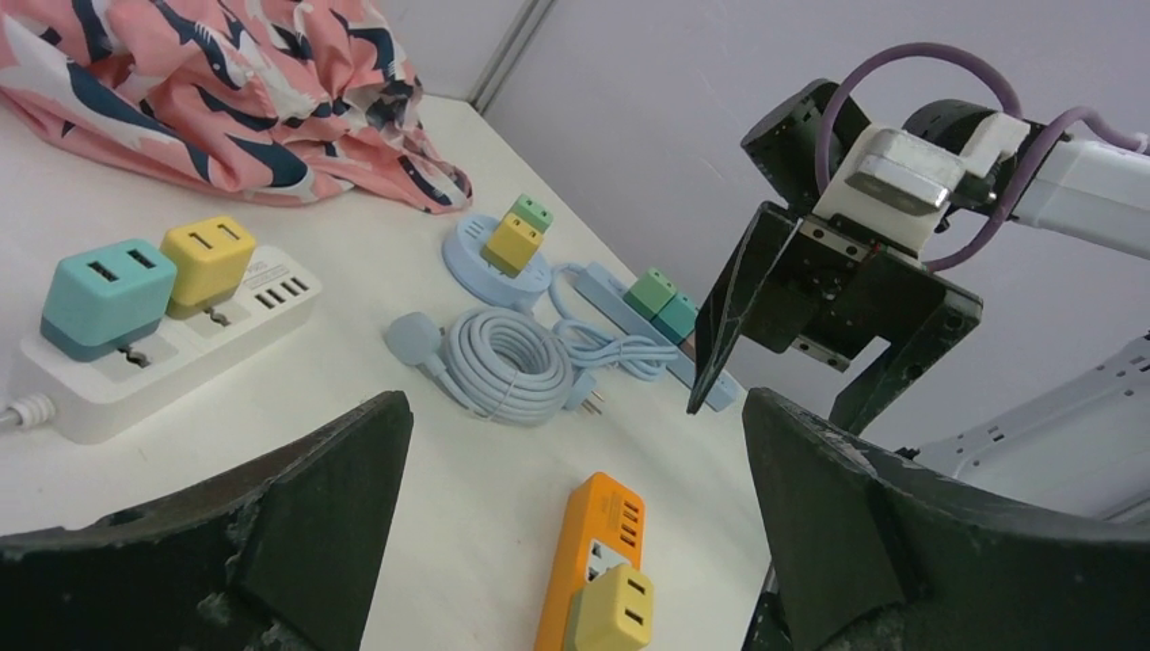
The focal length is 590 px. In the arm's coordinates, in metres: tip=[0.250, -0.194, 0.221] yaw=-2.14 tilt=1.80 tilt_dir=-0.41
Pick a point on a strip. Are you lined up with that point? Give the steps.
Strip: at (593, 544)
Spot straight below the gripper: below the image
Gap right in the image ≈ 0.134 m
Gap up in the image ≈ 0.120 m
Image right, in the arm's axes = (cos(yaw), sin(yaw)) = (cos(-2.14), sin(-2.14)) = (-0.539, -0.842)
Image up, in the arm's axes = (-sin(yaw), cos(yaw)) = (0.842, -0.539)
Move = gap right × image right + gap up × image up = 0.134 × (-0.539, -0.842) + 0.120 × (0.842, -0.539) = (0.029, -0.178) m
Goal = tip + move = (0.250, -0.194) + (0.029, -0.178) = (0.279, -0.372) m
Distance to move = √(0.029² + (-0.178)²) = 0.180 m
Lined up (within 0.02 m)? 0.180 ≥ 0.02, so no
